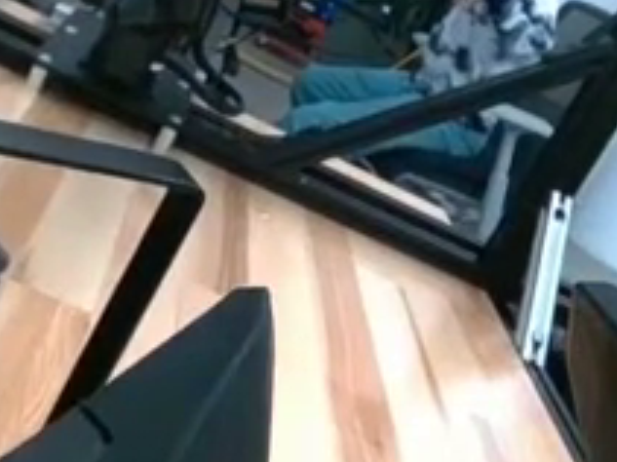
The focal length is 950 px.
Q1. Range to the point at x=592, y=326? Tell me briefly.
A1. 99 millimeters.

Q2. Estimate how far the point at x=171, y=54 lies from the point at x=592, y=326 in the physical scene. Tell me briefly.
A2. About 706 millimeters.

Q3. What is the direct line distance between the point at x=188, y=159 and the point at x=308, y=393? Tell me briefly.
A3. They're about 291 millimeters apart.

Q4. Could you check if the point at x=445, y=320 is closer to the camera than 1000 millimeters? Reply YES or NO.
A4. YES

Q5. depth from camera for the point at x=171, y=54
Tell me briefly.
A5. Roughly 773 millimeters from the viewpoint.

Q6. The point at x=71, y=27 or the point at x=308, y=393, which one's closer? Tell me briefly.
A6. The point at x=308, y=393.

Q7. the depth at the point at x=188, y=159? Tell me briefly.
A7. That's 758 millimeters.

